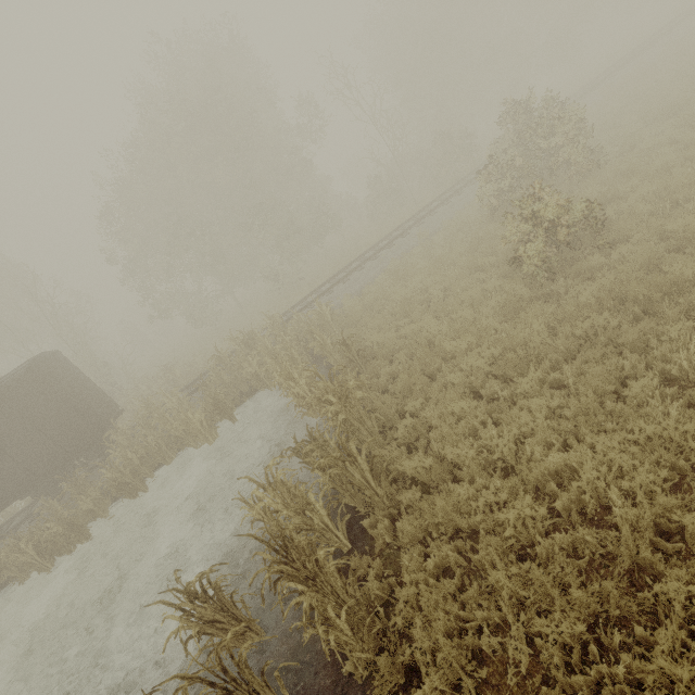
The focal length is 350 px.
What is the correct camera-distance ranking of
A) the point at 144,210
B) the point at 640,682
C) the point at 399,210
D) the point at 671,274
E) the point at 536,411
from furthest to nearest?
the point at 399,210 → the point at 144,210 → the point at 671,274 → the point at 536,411 → the point at 640,682

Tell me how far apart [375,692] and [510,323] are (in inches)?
280

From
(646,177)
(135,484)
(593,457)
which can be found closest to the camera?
(593,457)

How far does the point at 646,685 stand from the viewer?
2951 millimetres

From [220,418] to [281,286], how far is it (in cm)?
1327

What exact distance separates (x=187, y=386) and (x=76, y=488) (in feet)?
19.3

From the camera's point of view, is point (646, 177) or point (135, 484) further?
point (135, 484)

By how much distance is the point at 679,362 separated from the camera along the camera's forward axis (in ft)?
16.3

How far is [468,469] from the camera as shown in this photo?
5.61m

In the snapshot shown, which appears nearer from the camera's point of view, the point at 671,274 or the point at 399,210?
the point at 671,274

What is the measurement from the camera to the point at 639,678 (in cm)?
300

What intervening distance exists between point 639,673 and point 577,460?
2202mm

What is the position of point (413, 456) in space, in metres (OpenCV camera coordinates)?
(1.19, 1.98, 6.32)

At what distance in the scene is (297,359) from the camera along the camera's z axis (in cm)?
1139

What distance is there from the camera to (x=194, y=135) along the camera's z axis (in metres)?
21.0

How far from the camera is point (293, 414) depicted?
433 inches

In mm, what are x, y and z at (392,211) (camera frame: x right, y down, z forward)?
(3637, -11000, 28047)

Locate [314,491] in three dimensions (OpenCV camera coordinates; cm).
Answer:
(-73, 316, 762)

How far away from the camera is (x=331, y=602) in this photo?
430 cm

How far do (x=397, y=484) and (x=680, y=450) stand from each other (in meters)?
3.98

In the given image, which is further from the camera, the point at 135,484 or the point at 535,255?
the point at 135,484

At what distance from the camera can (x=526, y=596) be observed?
12.3ft
